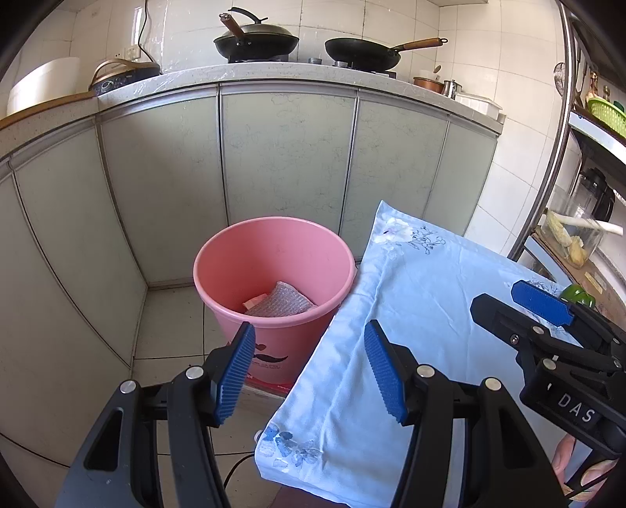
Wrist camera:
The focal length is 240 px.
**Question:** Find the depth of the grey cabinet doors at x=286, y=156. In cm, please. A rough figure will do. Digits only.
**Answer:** 65

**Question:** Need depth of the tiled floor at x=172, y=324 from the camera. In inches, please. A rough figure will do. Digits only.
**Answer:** 29

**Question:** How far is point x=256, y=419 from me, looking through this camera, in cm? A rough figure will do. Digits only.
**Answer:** 55

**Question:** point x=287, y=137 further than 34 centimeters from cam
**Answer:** Yes

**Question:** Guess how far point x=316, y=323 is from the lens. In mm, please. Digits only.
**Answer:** 274

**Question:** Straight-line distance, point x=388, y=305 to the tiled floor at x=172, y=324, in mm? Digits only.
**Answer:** 759

